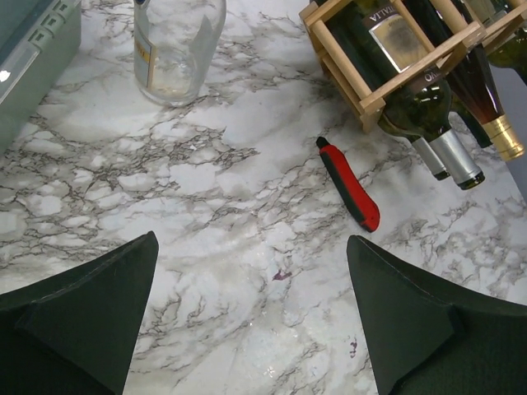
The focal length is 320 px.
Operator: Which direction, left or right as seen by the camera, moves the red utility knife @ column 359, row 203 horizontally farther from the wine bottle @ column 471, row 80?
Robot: Left.
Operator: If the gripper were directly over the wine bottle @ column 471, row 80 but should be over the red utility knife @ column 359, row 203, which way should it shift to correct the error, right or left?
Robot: Left.
